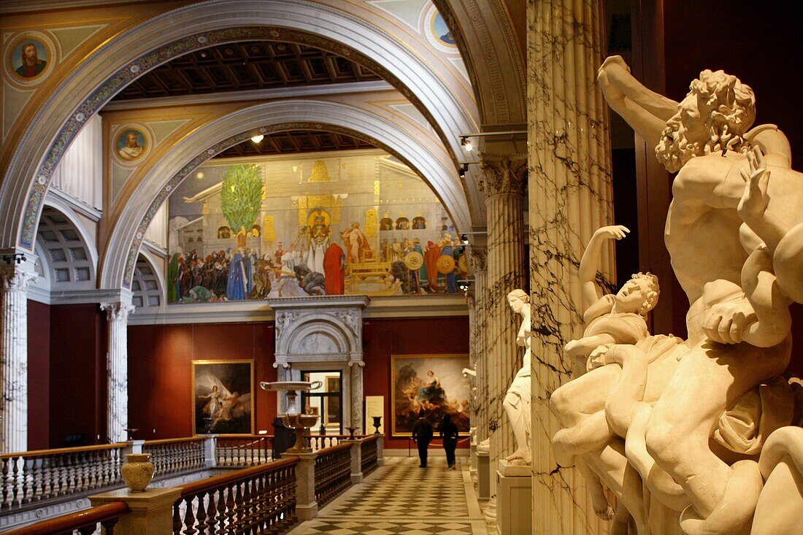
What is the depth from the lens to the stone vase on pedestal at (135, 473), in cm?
608.6
